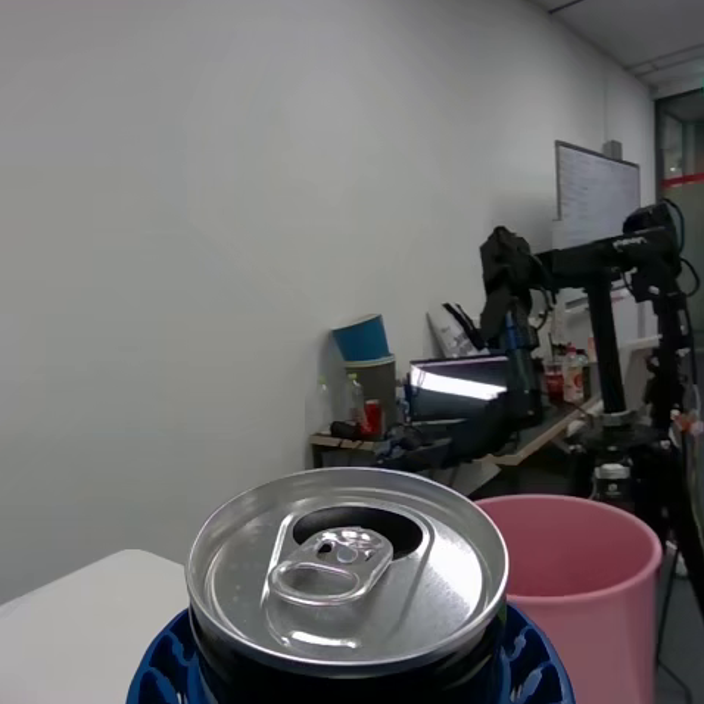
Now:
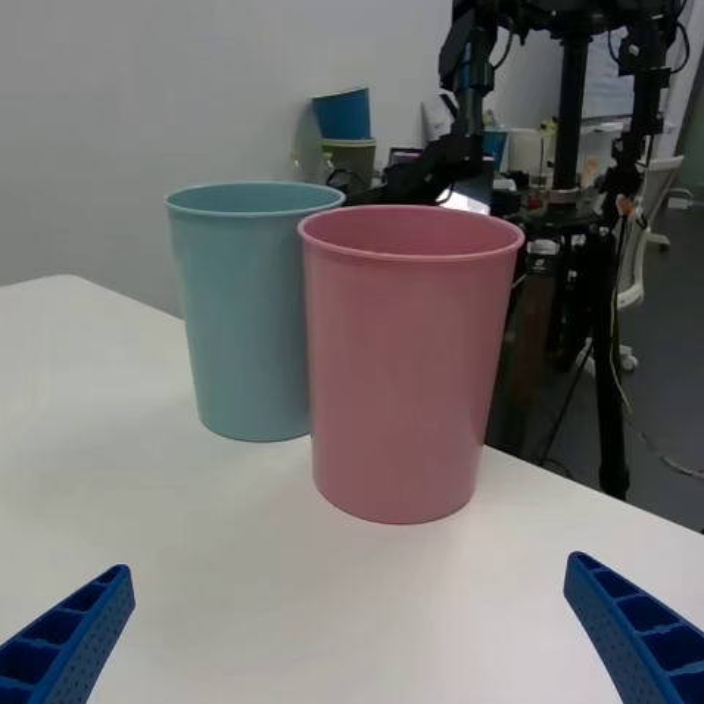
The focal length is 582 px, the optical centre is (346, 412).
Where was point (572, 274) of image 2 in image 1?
[638, 481]
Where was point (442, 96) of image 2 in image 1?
[444, 305]
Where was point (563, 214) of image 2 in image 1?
[621, 435]
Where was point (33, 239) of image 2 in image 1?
[88, 502]
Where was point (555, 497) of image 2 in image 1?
out of view
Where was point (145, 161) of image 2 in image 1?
[188, 411]
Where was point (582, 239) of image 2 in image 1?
[646, 454]
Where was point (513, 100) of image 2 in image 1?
hidden
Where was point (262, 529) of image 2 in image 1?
out of view
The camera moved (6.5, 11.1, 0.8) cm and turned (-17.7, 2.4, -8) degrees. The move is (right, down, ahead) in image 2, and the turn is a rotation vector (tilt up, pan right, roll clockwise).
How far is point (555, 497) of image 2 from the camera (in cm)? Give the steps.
Same point in image 1: out of view, so can't triangulate
Estimated depth ≈ 50.3 cm
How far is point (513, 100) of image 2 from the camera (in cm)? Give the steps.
Same point in image 1: hidden, so can't triangulate
Estimated depth ≈ 307.6 cm
